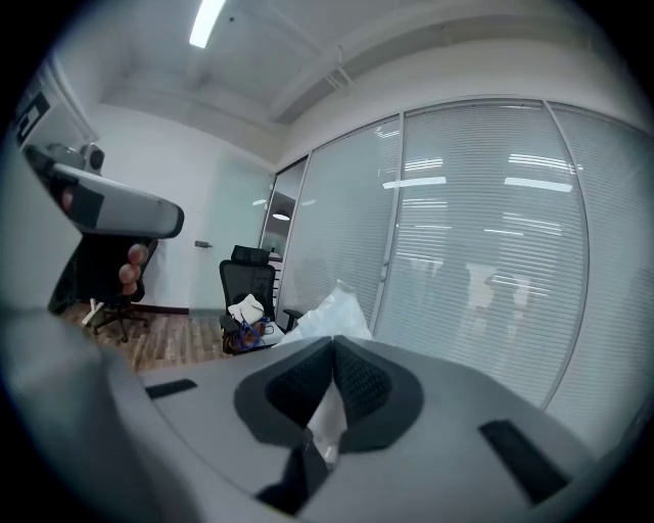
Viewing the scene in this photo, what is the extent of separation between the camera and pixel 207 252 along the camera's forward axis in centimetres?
174.9

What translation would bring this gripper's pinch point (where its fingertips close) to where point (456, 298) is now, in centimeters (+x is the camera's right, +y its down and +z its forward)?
(59.7, 13.0, 48.8)

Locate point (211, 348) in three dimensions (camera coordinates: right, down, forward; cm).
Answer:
(-124.8, 92.9, 123.6)

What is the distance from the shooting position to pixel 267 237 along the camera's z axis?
2.289 m

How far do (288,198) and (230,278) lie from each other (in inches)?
53.19

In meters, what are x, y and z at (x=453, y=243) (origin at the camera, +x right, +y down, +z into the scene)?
(0.600, -0.080, 0.636)

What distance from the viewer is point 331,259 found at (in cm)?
115.9

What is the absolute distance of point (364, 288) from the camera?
94.3cm

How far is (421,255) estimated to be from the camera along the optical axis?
0.738 metres

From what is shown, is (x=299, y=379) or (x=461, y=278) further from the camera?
(x=461, y=278)

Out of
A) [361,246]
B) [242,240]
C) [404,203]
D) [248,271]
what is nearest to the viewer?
[404,203]

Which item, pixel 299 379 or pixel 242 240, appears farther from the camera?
pixel 242 240

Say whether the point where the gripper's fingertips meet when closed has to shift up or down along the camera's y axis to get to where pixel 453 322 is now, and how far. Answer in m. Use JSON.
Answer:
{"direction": "down", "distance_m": 0.242}

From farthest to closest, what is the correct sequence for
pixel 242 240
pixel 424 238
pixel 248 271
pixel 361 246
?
pixel 242 240 → pixel 248 271 → pixel 361 246 → pixel 424 238

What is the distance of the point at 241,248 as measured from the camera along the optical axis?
128.4 cm

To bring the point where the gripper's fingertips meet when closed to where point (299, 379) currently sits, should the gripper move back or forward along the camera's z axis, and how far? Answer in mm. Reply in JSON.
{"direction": "back", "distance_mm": 40}

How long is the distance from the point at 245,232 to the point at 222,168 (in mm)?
996

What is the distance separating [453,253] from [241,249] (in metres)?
1.547

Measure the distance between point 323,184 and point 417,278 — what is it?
1.136 meters

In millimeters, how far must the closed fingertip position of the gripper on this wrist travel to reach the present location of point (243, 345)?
1042

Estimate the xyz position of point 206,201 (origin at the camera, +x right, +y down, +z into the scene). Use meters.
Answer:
(-1.644, -0.776, 1.654)

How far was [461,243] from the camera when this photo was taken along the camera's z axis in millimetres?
609

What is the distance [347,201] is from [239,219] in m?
1.697

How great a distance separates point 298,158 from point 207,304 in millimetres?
2337

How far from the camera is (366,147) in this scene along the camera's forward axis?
107.0cm

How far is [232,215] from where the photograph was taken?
1.923m

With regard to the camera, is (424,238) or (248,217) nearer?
(424,238)
